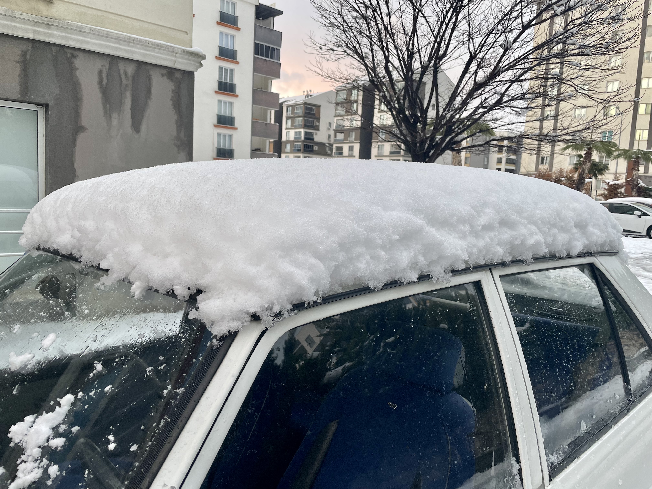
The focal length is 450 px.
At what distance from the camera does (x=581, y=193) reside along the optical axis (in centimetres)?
176

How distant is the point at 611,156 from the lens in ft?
88.1

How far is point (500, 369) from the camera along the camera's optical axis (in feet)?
3.82

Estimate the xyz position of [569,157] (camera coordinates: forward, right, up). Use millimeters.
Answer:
(49594, 26689, 9480)

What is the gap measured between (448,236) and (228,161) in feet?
2.43

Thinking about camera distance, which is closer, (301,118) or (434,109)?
(434,109)

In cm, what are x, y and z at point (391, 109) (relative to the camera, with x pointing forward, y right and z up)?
(895, 130, 267)

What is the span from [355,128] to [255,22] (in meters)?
33.8

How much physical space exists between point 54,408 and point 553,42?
858cm

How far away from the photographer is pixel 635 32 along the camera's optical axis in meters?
7.32

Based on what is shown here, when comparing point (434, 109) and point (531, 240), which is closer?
point (531, 240)

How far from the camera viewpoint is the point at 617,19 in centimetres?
696

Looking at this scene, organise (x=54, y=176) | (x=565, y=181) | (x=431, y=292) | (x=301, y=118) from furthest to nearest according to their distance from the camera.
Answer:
(x=301, y=118)
(x=565, y=181)
(x=54, y=176)
(x=431, y=292)

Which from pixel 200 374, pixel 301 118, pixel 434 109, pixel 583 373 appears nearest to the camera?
pixel 200 374

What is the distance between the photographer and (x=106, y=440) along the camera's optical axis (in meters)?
0.83

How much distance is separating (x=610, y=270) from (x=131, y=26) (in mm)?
8469

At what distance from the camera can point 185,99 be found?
28.3 feet

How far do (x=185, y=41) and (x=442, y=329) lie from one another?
8.86m

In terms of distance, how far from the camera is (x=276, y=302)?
782mm

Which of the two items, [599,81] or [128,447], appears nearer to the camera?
[128,447]

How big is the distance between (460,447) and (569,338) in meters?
0.67

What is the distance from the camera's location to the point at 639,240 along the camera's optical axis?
57.7ft

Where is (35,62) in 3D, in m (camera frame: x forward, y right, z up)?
(6.99, -4.49, 2.82)
